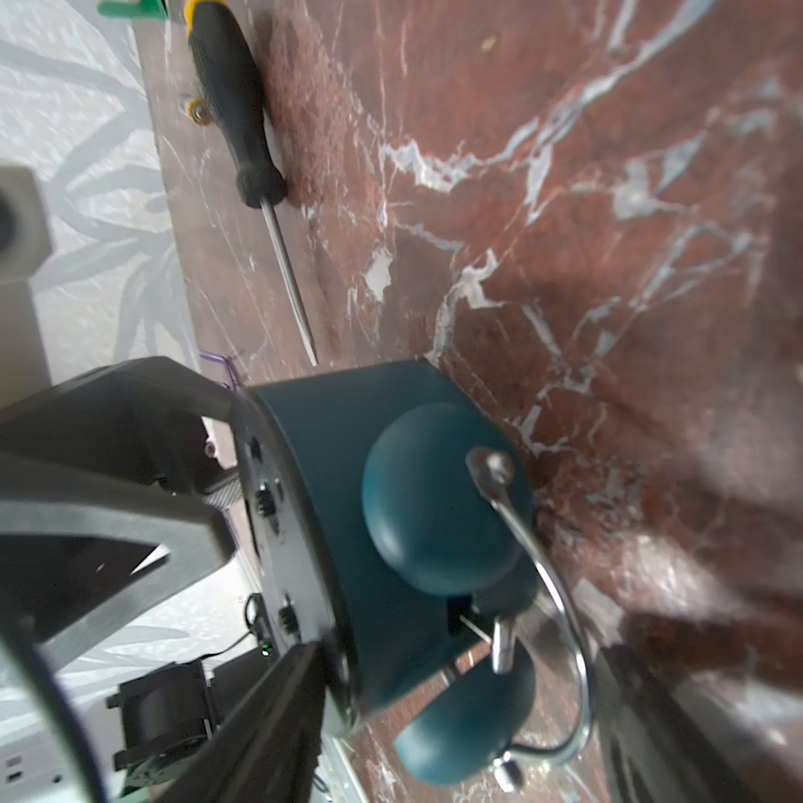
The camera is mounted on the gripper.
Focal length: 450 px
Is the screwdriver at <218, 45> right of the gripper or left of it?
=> left
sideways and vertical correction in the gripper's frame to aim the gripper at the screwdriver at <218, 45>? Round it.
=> 10 centimetres to the left, 13 centimetres up
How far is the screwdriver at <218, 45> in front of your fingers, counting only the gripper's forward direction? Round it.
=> 18 centimetres
